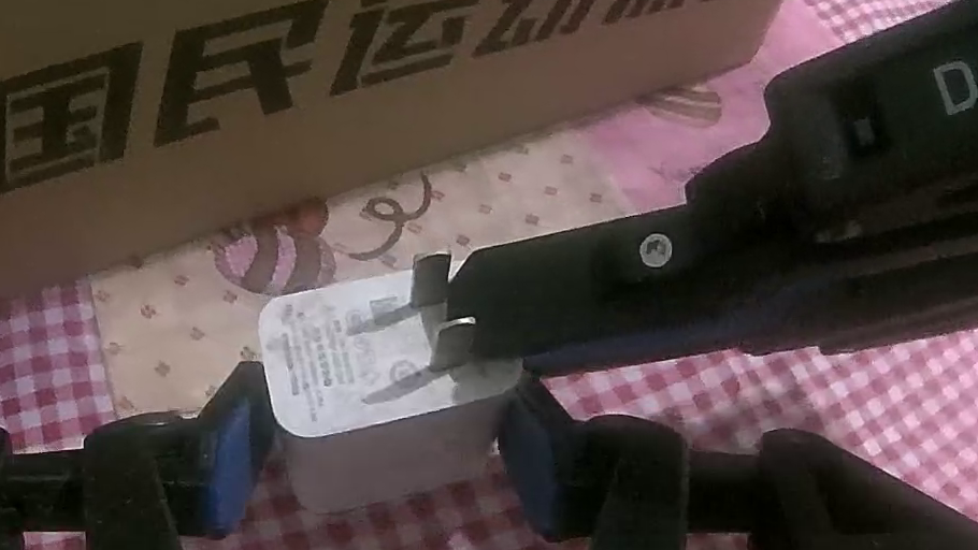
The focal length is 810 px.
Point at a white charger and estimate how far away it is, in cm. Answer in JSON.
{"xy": [382, 401], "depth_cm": 11.4}
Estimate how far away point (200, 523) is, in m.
0.098
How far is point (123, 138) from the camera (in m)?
0.156
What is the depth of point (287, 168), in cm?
18.8
